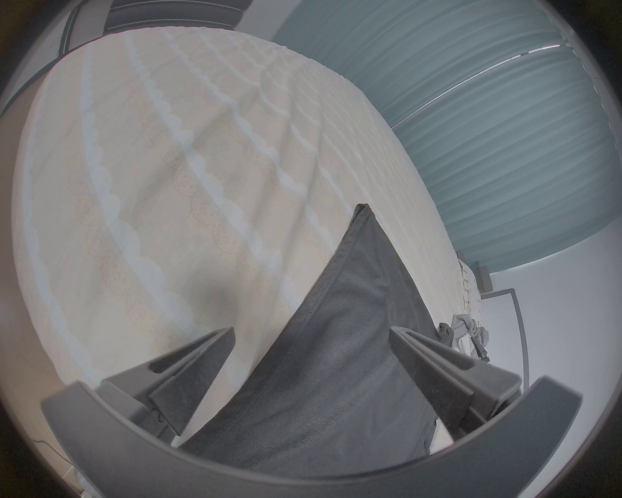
The estimated depth of the spot at pixel (439, 147) from the camera is 102 centimetres.
Of the spot at pixel (404, 146) and the spot at pixel (335, 232), the camera is farther from the spot at pixel (404, 146).
From the viewpoint of this photo, the spot at pixel (361, 198) is 27 centimetres away.
